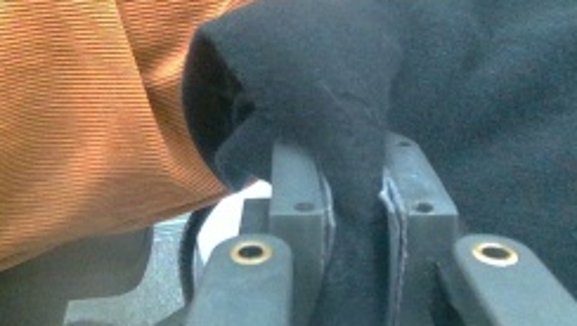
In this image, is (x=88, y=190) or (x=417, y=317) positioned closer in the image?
(x=417, y=317)

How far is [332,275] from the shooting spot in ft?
0.281

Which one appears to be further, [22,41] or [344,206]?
[22,41]

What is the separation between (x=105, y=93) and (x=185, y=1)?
0.165 feet

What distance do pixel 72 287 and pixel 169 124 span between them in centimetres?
13.8

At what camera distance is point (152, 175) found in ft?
0.737

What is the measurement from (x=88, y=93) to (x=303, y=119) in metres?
0.139

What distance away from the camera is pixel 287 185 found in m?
0.086

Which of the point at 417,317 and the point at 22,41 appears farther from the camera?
the point at 22,41

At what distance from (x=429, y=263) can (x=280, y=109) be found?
0.044 m

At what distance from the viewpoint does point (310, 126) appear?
0.329 ft

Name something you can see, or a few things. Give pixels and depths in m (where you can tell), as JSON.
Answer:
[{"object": "black cloth", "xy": [351, 88]}, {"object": "orange sleeve", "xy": [34, 83], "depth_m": 0.205}]

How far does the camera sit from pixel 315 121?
100 millimetres

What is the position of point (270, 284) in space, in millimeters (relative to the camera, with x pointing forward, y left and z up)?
(65, 2, -15)

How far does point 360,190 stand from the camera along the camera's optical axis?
91 millimetres

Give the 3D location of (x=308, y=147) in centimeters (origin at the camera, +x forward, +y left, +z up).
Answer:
(10.0, -0.4, 0.3)

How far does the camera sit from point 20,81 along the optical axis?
20.4 centimetres

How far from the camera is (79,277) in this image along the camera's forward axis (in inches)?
11.66
